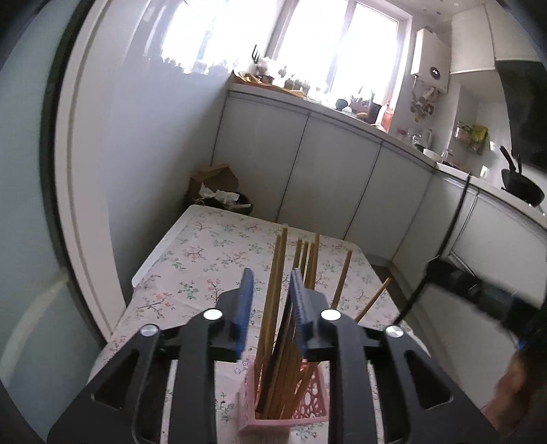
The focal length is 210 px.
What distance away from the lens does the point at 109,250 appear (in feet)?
0.70

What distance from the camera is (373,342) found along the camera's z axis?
0.06 meters

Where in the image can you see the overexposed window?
[308,44]

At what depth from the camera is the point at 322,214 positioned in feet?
3.58

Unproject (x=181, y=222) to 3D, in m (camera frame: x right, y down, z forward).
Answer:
(-0.249, -0.003, 0.532)

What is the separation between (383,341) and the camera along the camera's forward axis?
6.1 centimetres

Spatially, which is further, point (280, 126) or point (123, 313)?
point (280, 126)

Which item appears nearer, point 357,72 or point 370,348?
point 370,348

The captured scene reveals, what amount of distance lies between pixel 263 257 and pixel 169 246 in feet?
0.73

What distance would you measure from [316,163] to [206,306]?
846 mm

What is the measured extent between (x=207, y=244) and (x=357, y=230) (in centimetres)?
90.7

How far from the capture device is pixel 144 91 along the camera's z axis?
313mm

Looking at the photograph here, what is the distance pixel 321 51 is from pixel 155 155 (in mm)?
1593

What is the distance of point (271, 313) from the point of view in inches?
6.58

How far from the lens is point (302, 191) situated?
1043 millimetres

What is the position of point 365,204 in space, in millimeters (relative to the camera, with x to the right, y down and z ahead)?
(498, -102, 1060)

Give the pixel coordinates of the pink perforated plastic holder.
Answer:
(309, 396)

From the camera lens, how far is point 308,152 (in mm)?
961

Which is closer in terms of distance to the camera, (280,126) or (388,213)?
(280,126)

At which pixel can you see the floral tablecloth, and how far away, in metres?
(205,253), 0.447 metres
